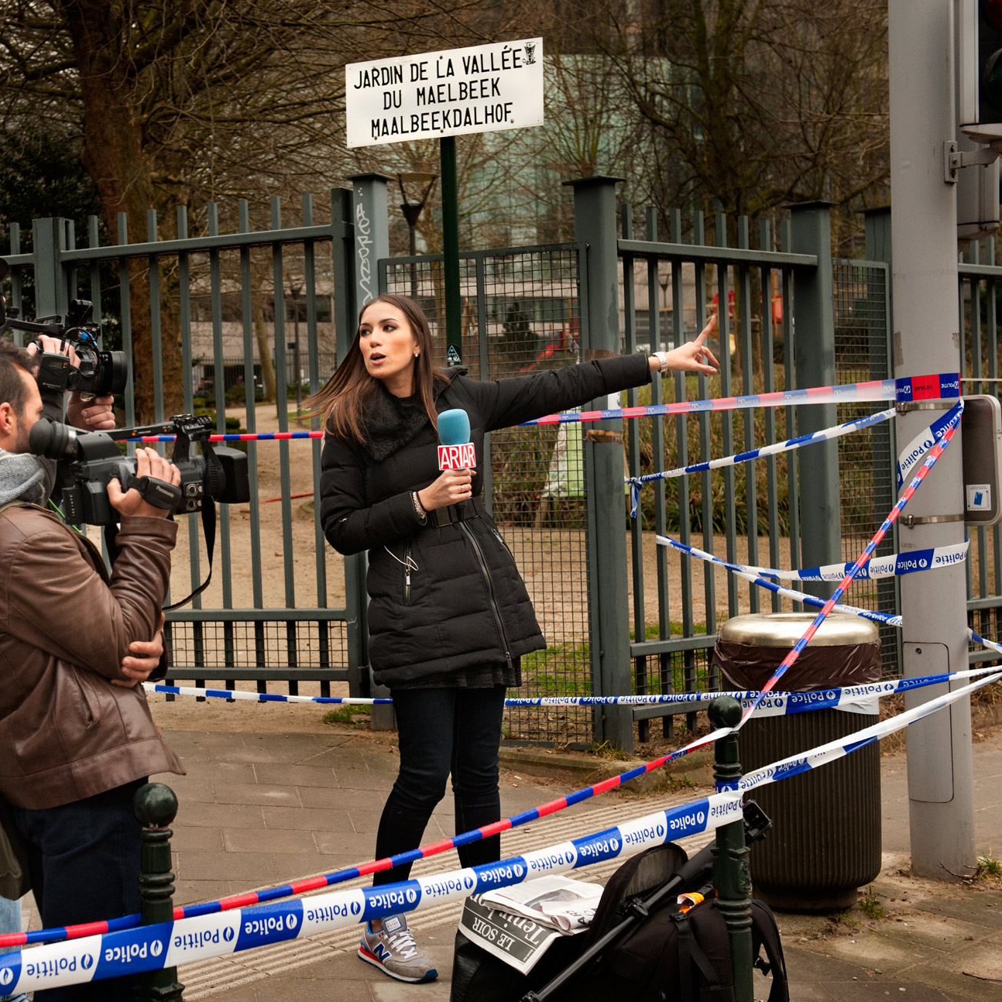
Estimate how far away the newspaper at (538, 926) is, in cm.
334.2
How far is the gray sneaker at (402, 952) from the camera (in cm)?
412.1
